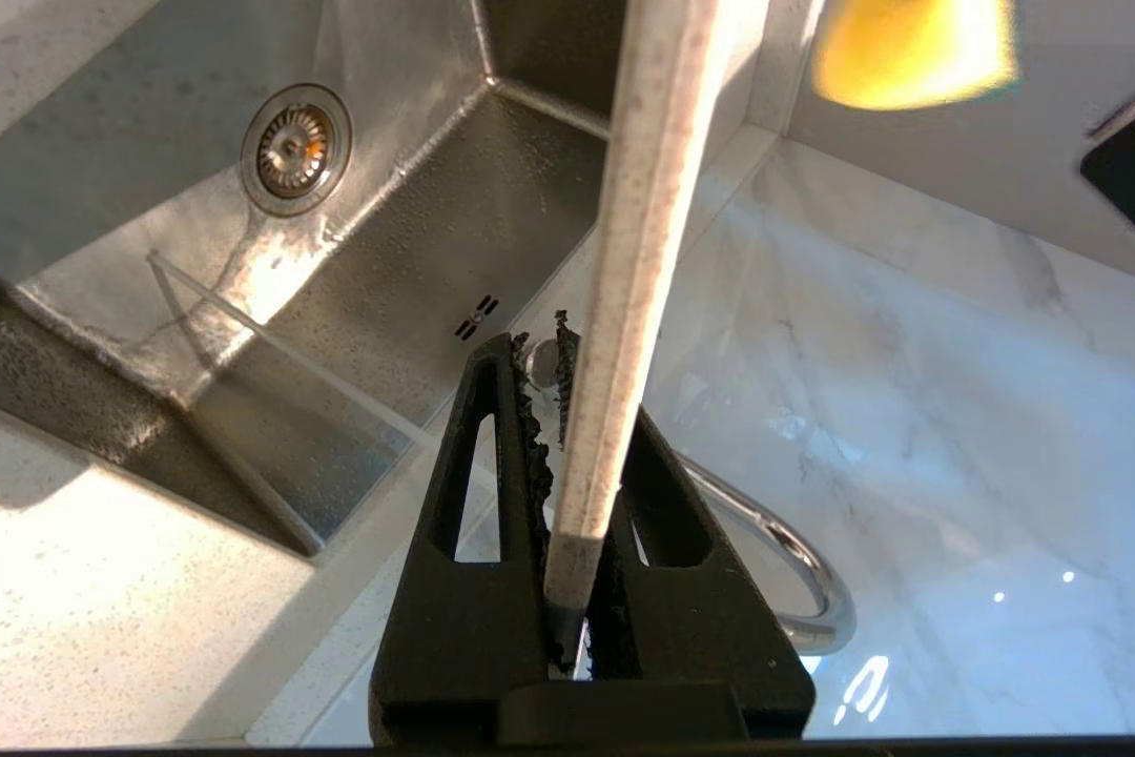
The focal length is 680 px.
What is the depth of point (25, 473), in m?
0.283
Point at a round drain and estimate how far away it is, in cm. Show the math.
Pixel: (294, 145)
Edges: (269, 213), (323, 87)
Size in pixels = √((323 - 269)² + (213 - 87)²) = 137 px
Actual size ≈ 11.4 cm
Depth = focal length × actual size / size in pixels = 680 × 11.4 / 137 = 56.6 cm
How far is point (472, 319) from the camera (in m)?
0.616
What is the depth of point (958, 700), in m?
0.515
